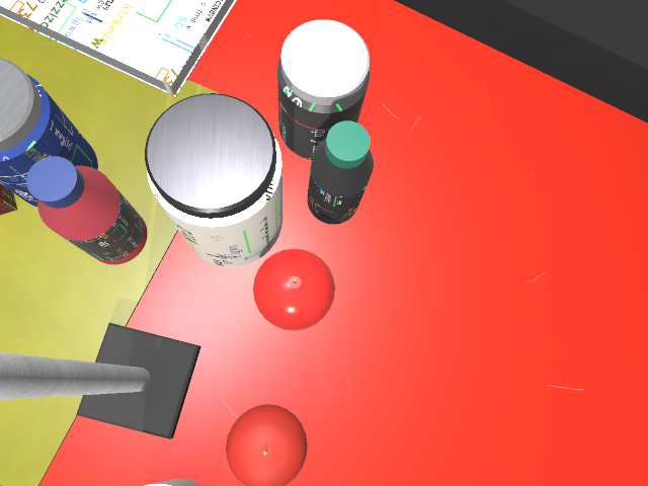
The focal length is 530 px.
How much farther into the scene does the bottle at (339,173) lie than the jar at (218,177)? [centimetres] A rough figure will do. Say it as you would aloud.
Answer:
six centimetres
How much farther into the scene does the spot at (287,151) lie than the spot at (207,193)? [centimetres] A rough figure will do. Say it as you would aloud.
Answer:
seventeen centimetres
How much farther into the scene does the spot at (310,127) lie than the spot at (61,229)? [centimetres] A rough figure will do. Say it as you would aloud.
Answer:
seven centimetres
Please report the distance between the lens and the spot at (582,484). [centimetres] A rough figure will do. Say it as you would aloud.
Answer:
forty-three centimetres
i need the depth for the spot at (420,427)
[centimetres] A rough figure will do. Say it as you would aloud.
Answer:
forty-three centimetres
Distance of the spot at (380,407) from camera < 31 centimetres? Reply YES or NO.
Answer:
NO
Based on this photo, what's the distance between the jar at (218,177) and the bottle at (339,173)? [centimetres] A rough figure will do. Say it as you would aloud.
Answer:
nine centimetres
